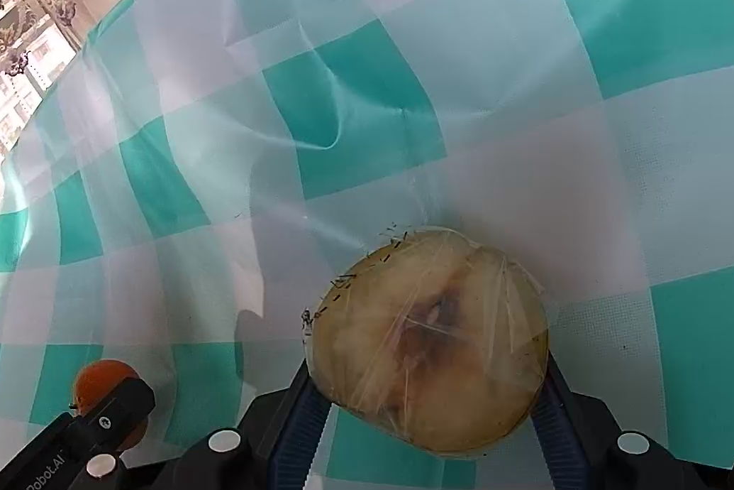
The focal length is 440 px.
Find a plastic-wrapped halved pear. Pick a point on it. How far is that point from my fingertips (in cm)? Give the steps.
Where the fingertips would meet: pixel (432, 369), depth ~ 12.9 cm
Plastic-wrapped halved pear: pixel (427, 341), depth ~ 10.4 cm
Forward = object depth - fingertip depth = 10.4 - 12.9 = -2.5 cm
Right of the fingertips ~ -0.2 cm
Down from the fingertips ~ -1.4 cm
Total distance = sqrt(forward**2 + right**2 + down**2) = sqrt((-2.5)**2 + (-0.2)**2 + (-1.4)**2) = 2.9 cm
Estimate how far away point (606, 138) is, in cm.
12.1
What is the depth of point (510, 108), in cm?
13.6
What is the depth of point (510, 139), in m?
0.14
